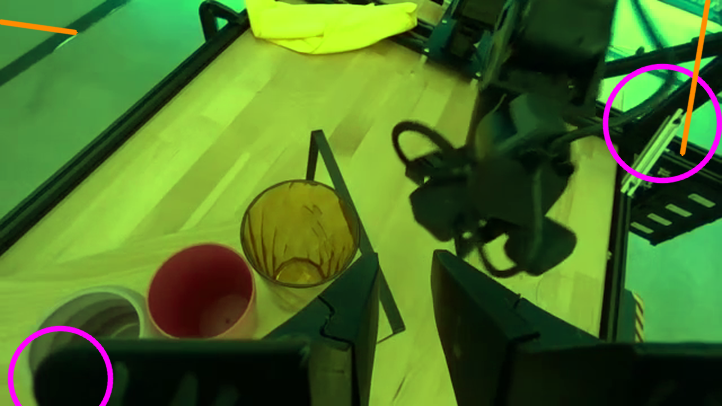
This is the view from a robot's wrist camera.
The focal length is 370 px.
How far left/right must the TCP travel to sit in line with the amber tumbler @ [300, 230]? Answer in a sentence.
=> My estimate is 74 millimeters to the left.
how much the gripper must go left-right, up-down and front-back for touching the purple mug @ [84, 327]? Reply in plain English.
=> Should be 245 millimeters to the left, 143 millimeters down and 153 millimeters forward.
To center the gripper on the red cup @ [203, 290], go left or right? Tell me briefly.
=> The red cup @ [203, 290]? left.
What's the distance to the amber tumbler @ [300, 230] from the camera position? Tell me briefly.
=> Depth: 363 millimeters.
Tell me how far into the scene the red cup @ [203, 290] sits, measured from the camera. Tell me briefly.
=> Close to 336 millimeters.
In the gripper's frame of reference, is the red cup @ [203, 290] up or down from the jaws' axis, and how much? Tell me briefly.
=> 132 millimeters down in the tool frame.
